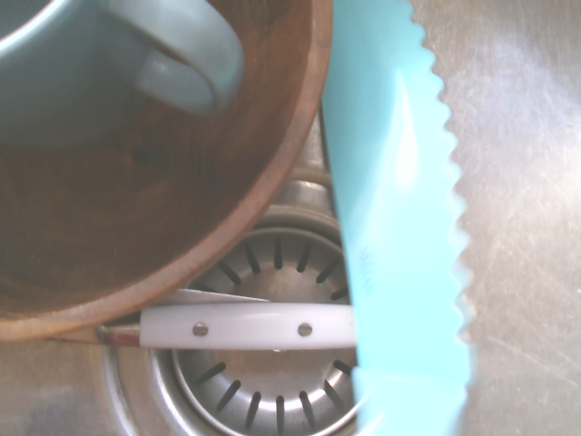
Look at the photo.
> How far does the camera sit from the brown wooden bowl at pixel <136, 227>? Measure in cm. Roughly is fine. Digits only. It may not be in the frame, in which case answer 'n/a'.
19
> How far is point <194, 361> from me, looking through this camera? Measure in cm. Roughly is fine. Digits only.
21
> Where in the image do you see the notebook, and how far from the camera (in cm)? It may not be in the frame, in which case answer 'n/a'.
n/a
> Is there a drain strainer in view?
yes
